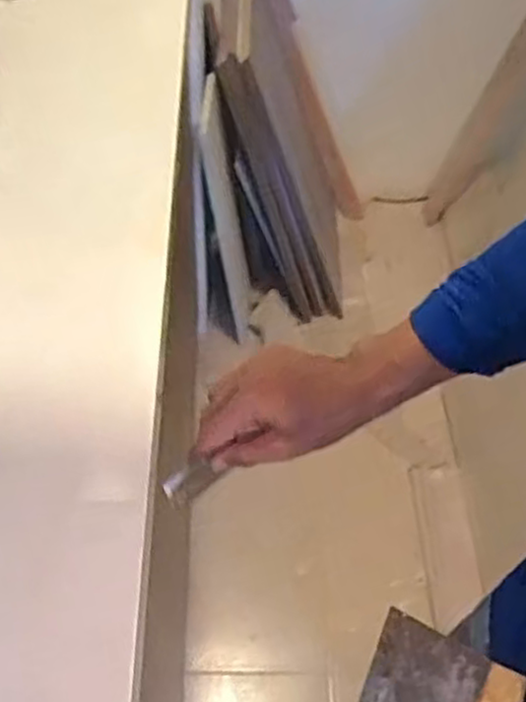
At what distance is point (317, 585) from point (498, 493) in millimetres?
461

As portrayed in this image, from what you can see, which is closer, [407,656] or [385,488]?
[407,656]

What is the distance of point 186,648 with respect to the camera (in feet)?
4.396

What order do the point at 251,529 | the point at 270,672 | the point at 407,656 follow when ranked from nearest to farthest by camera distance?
the point at 407,656 → the point at 270,672 → the point at 251,529

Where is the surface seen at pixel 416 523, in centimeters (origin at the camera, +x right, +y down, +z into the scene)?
(34.1, 38.5, 157.4)

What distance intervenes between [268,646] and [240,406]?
1028 millimetres

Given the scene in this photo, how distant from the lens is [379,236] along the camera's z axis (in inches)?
89.00

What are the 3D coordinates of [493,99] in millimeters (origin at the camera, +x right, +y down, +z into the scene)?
(644, -694, 2126)

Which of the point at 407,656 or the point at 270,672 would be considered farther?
the point at 270,672

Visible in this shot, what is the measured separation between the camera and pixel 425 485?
1.606m

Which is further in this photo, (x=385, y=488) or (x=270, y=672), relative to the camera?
(x=385, y=488)

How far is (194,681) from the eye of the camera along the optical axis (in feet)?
4.279

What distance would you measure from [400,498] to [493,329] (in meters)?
1.156

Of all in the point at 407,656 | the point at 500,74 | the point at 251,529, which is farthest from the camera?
the point at 500,74

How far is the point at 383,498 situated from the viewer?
159.0 cm

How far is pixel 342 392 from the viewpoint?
0.523m

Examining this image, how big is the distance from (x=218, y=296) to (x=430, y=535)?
74.5cm

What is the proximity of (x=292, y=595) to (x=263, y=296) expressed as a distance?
0.787 m

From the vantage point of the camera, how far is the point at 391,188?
91.96 inches

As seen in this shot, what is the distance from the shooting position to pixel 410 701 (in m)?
0.474

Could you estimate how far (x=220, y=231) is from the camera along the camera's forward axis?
5.639 ft

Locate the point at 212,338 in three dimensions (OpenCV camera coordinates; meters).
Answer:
(-0.123, -0.024, 1.754)

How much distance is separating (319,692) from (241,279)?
994 mm
